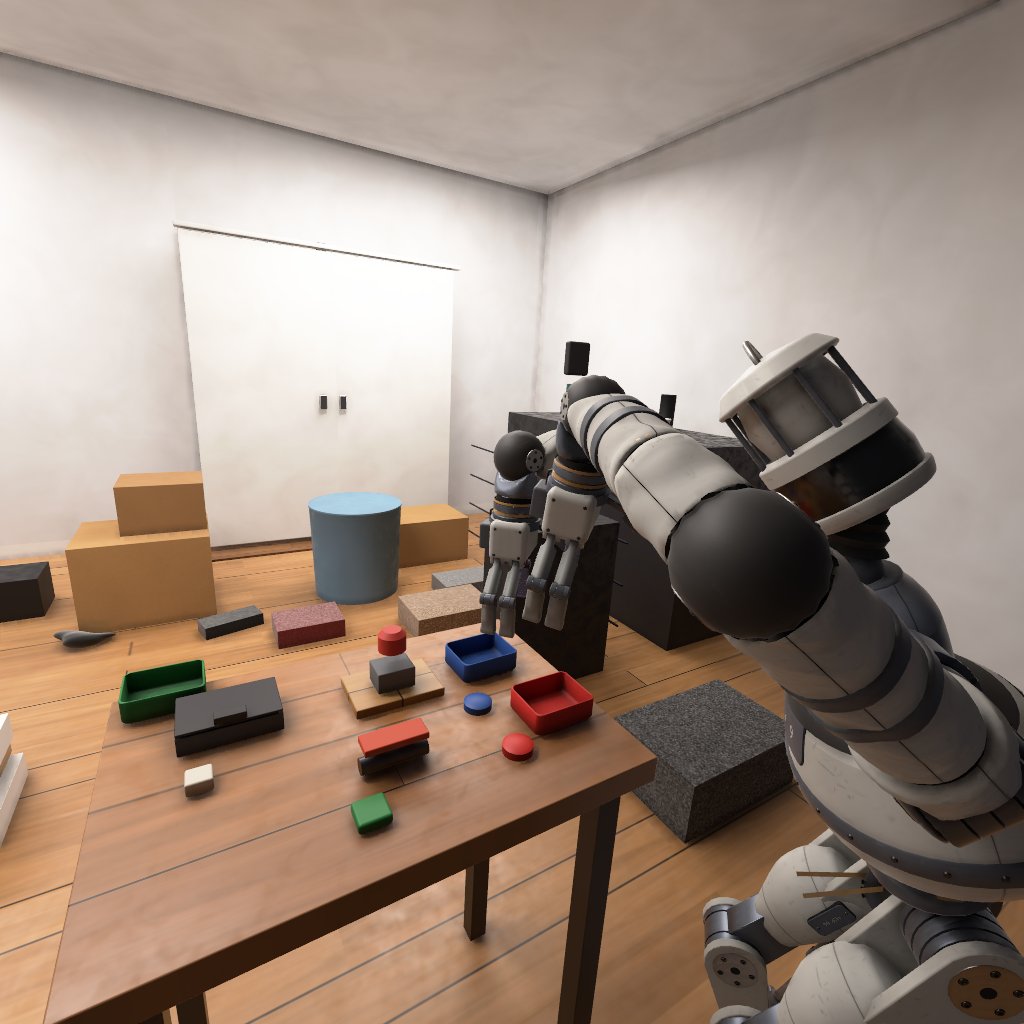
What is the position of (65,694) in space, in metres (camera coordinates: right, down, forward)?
(-1.701, 0.695, 2.011)

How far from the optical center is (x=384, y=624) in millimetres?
2687

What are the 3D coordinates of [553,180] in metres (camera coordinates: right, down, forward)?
(0.318, -2.544, 4.049)

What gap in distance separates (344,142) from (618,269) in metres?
2.043

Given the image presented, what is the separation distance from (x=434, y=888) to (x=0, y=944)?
952 millimetres

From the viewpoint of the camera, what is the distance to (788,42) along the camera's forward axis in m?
2.255

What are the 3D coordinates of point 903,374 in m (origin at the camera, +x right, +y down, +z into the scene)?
(1.714, -0.602, 2.310)

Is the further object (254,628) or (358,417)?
(358,417)

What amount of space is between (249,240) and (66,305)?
1.100 metres

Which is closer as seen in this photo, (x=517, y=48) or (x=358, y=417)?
(x=517, y=48)

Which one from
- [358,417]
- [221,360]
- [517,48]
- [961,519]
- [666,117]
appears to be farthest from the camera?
[358,417]

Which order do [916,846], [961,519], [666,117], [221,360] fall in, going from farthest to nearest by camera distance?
1. [221,360]
2. [666,117]
3. [961,519]
4. [916,846]

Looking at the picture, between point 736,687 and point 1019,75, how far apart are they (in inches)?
99.94

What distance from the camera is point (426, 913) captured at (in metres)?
1.286

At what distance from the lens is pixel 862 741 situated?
13.61 inches

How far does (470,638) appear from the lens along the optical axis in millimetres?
961

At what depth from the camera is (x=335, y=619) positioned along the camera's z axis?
8.268ft

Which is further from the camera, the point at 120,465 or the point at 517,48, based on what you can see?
the point at 120,465

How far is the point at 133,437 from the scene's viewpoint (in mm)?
3374

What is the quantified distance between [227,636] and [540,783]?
2286 mm

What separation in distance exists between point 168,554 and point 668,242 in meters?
3.359

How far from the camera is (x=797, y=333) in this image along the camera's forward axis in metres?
2.696

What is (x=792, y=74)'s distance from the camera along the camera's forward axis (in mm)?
2485
